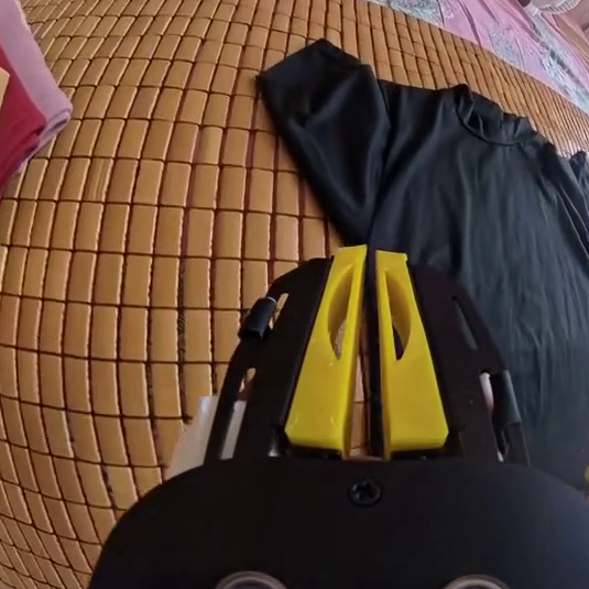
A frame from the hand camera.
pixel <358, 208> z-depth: 28.5 cm
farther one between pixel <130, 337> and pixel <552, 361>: pixel <552, 361>
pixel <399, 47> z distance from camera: 34.8 cm
